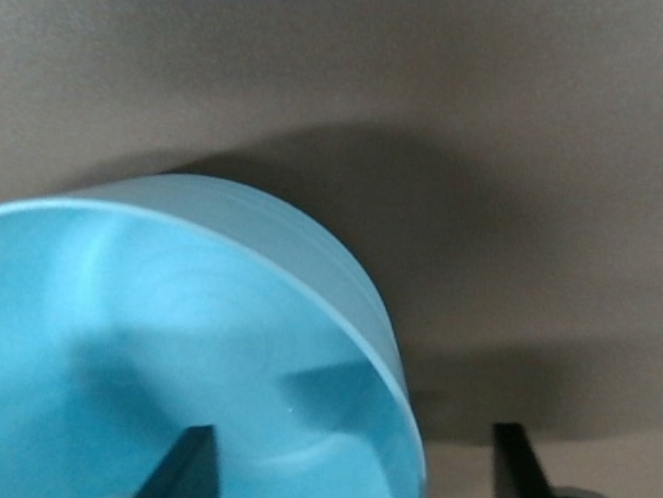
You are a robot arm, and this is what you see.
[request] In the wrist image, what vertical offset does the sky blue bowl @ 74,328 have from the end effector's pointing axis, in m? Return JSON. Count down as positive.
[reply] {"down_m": -0.033}
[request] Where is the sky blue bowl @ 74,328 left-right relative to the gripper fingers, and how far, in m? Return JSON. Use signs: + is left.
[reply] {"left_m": 0.076}
